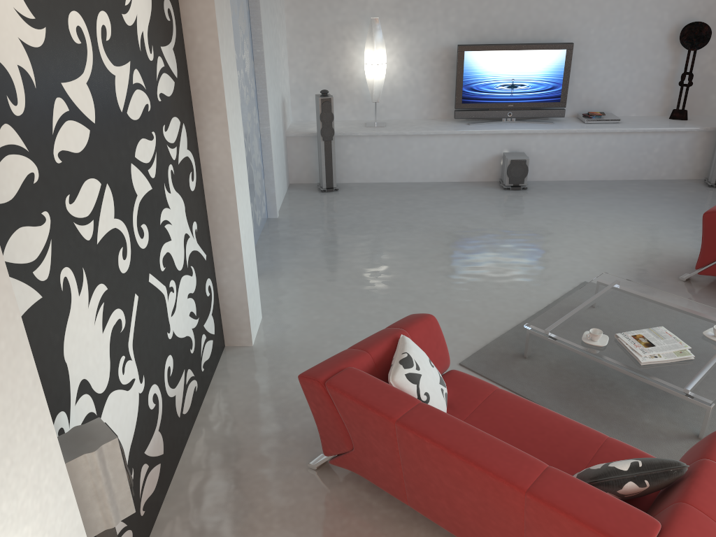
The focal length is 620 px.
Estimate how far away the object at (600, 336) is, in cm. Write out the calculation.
Opposite edges: (581, 338), (609, 338)
Physical span ≈ 17.0 cm
Apparent span = 609 - 581 = 28 px
Depth = focal length × physical span / apparent span = 620 × 17.0 / 28 = 376.4 cm
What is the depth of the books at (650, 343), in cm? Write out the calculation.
Opposite edges: (615, 334), (694, 357)
Physical span ≈ 50.3 cm
Apparent span = √((694 - 615)² + (357 - 334)²) = 82 px
Depth = focal length × physical span / apparent span = 620 × 50.3 / 82 = 380.3 cm
